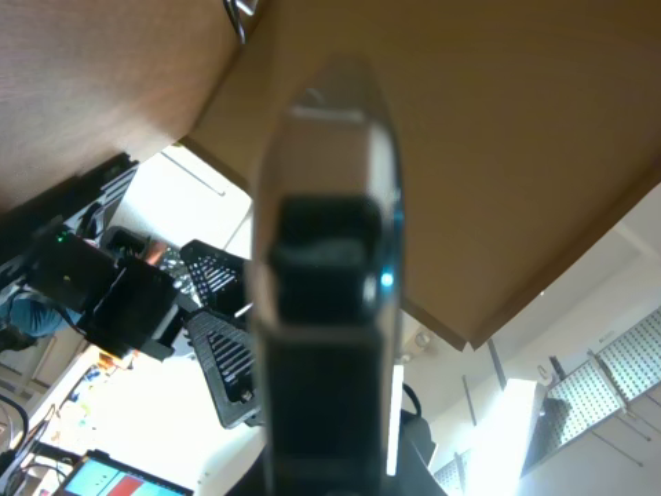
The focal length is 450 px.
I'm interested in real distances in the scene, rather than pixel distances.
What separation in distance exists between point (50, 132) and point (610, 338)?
2.753 meters

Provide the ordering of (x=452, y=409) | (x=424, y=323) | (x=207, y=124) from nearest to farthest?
(x=207, y=124), (x=424, y=323), (x=452, y=409)

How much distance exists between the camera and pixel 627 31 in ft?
2.373

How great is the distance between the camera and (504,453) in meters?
2.619

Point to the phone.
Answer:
(324, 277)

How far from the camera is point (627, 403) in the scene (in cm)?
206.9

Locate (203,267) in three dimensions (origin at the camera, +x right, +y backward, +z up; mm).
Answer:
(-103, -368, -16)

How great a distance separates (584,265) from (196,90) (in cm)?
261.1

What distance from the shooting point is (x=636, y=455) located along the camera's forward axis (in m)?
2.159

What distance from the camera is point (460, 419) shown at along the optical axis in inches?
128.63

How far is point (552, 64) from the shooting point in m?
0.755

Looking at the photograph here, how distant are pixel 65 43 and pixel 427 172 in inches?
26.11

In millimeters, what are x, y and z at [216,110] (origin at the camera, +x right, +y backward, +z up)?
(-216, -863, 262)

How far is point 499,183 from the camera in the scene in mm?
855

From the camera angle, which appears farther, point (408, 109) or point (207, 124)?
point (207, 124)

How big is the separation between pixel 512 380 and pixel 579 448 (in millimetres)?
665

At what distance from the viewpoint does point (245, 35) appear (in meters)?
0.764

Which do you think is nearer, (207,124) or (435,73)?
(435,73)
